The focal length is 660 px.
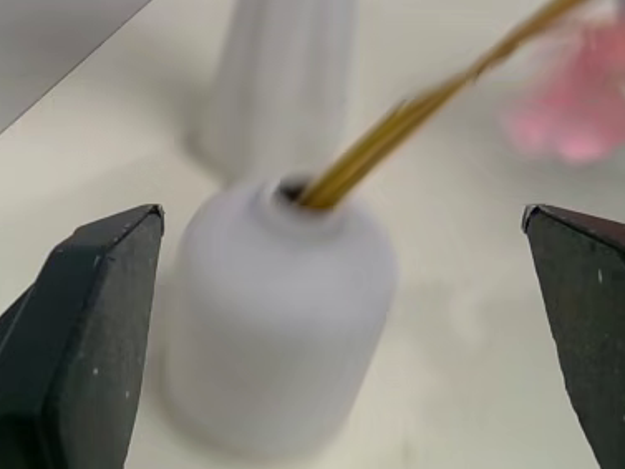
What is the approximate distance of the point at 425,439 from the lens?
24.9cm

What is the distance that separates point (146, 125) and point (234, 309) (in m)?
0.210

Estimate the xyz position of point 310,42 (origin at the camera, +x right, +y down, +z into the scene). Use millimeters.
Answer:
(-1, -85, 285)

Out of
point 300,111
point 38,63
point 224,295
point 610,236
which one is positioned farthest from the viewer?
point 38,63

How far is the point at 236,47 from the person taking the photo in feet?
0.964

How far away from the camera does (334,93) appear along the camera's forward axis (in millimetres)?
312

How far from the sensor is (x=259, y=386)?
0.189 m

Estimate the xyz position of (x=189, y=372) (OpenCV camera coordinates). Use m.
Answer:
(-0.039, 0.043, 0.208)

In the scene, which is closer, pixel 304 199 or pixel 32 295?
pixel 32 295

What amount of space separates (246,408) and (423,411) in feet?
0.289

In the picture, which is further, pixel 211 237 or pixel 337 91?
pixel 337 91

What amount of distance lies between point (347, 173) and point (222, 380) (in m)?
0.071

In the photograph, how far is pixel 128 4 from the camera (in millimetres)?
460

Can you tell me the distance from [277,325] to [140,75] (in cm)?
26.8

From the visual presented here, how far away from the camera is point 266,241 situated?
183 millimetres

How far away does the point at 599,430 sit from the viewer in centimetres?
8.6

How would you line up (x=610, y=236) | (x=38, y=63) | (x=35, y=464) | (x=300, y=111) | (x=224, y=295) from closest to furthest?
(x=35, y=464), (x=610, y=236), (x=224, y=295), (x=300, y=111), (x=38, y=63)

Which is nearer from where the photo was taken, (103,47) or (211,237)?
(211,237)

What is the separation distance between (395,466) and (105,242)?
187mm

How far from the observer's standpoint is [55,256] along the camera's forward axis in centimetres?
7.5

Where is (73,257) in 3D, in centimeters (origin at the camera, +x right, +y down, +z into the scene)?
(-2.8, 0.3, 7.5)

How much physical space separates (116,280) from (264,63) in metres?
0.226

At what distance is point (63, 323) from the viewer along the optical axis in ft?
0.215
